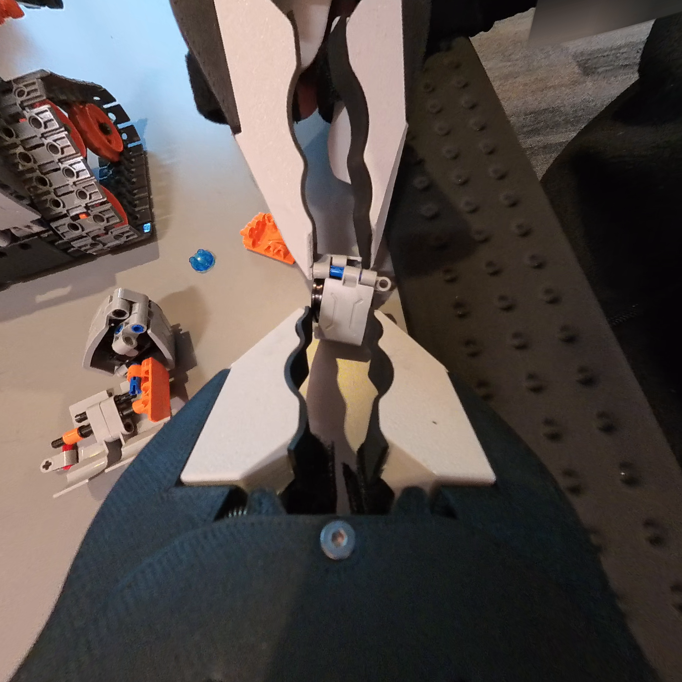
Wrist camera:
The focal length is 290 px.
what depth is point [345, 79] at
around 116 millimeters
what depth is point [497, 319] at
around 149 millimeters
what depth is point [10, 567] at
around 151 millimeters
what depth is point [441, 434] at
around 72 millimeters
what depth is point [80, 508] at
around 157 millimeters
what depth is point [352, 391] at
around 164 millimeters
